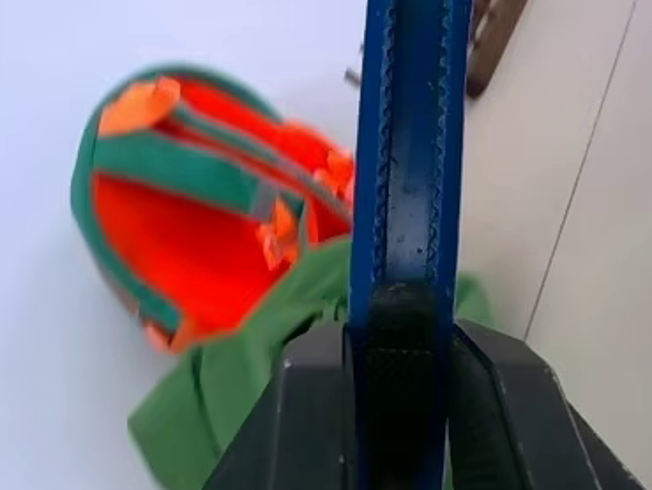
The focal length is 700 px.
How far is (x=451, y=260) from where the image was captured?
0.090 meters

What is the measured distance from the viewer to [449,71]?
3.62 inches

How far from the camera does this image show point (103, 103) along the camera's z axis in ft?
1.838

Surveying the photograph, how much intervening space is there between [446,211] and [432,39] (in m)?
0.023

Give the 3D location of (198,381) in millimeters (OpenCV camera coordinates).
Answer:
(-67, 72, 367)

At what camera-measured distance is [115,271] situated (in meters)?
0.558

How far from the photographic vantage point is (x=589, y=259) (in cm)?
37.0

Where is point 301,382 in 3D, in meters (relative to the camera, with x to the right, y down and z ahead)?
(-0.003, 0.015, 0.074)

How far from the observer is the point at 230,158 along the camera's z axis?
54.7cm

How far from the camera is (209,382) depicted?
1.158 feet

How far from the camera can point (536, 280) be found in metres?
0.406

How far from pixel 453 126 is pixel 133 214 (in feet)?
1.619

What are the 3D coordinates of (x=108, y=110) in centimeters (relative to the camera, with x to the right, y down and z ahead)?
(-16.7, -10.3, 55.3)

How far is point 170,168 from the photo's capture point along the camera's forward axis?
1.782 ft

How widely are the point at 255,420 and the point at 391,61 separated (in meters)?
0.050

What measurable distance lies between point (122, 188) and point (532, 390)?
516mm
